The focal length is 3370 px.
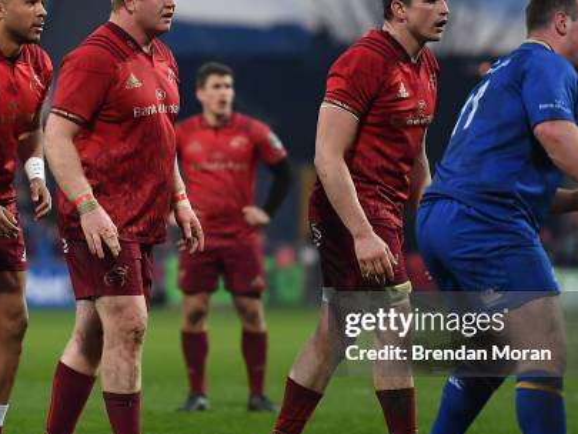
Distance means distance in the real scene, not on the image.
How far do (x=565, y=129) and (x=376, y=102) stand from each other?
2.65 m

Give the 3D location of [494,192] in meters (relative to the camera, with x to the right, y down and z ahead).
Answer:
(0.78, -0.09, 12.77)

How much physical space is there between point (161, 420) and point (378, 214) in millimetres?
7995

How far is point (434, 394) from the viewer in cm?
2773

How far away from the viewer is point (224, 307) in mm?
60173

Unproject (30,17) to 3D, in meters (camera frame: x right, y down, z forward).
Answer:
(-1.21, -0.93, 15.77)

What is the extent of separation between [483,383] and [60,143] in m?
2.50

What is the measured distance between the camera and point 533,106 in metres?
12.5

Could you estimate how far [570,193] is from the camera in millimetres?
13827

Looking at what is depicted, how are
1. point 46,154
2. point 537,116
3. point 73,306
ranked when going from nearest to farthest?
point 537,116 < point 46,154 < point 73,306

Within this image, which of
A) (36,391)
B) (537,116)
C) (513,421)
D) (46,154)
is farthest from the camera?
(36,391)

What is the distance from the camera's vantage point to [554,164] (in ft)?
41.8

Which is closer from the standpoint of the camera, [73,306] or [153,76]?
[153,76]

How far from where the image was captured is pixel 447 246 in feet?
42.3

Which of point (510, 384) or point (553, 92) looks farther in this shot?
point (510, 384)

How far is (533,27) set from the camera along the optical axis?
13022 millimetres

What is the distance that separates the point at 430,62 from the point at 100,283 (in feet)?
6.53

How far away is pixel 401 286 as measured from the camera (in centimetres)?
1495

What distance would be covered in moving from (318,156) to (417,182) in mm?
1658

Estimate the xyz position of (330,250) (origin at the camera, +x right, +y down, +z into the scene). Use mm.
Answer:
(186, 150, 15136)

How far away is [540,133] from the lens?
12.4 m

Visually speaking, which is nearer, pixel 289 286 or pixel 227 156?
pixel 227 156

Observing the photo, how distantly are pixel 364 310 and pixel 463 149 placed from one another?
7.24 feet
